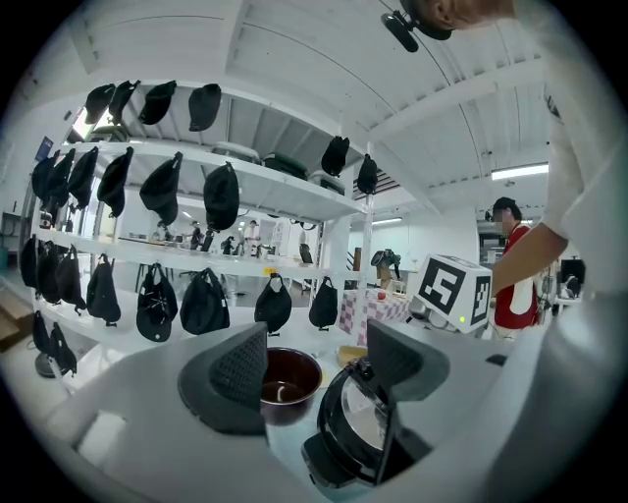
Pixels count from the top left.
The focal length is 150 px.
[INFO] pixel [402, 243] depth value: 4.22 m
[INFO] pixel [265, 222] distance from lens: 5.15 m
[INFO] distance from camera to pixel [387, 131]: 1.49 m
